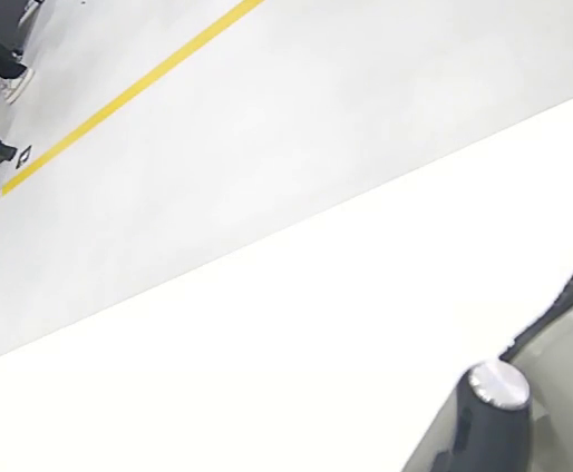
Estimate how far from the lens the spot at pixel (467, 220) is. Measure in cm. 33.6 centimetres.
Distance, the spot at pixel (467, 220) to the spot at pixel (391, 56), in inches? 44.6 inches.
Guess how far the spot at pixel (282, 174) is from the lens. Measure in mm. 1422 millimetres.
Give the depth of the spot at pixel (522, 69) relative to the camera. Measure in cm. 110.8 centimetres.
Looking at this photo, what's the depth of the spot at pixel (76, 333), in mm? 552 millimetres.
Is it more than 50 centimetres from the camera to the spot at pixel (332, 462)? No.
